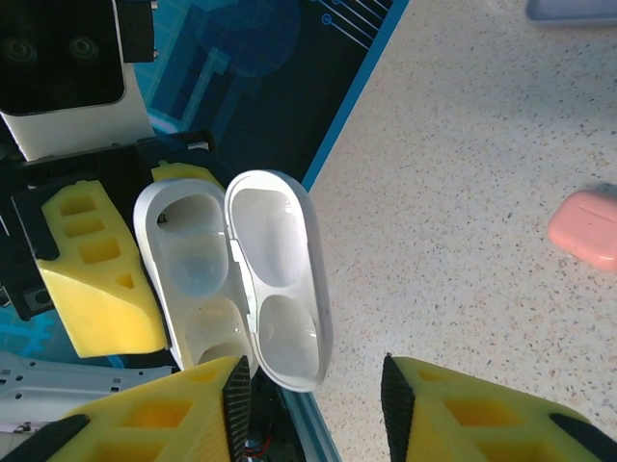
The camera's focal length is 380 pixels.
How far away does the point at column 90, row 232 sit from the point where this was shot?

114 mm.

Between the point at column 406, row 417 and the point at column 550, row 173, what's closest to the camera?

The point at column 406, row 417.

Is the point at column 548, row 83 less than 200 mm away from where the picture was taken? (yes/no)

No.

Okay, the point at column 117, row 90 versus the point at column 521, row 322: which one's closer to the camera?

The point at column 117, row 90.

Any idea how far the point at column 406, row 417 is from the point at column 90, row 232?

102 mm.

Please tell me the depth of the point at column 350, row 177 as seen from the camera.

577 mm.

Determine the distance from the point at column 350, row 177 to the point at column 521, row 322.

345 mm.

